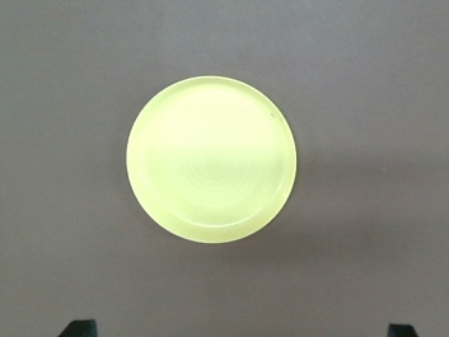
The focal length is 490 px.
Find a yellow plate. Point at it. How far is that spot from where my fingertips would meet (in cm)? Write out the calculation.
Where the fingertips would meet: at (246, 333), depth ≈ 16.4 cm
Yellow plate: at (213, 146), depth ≈ 54.9 cm
Ahead = object depth - fingertip depth = 54.9 - 16.4 = 38.5 cm
Right of the fingertips ≈ -6.3 cm
Down from the fingertips ≈ -6.8 cm
Straight-line distance = sqrt(ahead^2 + right^2 + down^2) = sqrt(38.5^2 + (-6.3)^2 + (-6.8)^2) = 39.6 cm
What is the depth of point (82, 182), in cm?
55.7
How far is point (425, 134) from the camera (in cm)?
55.0
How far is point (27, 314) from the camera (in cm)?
58.1
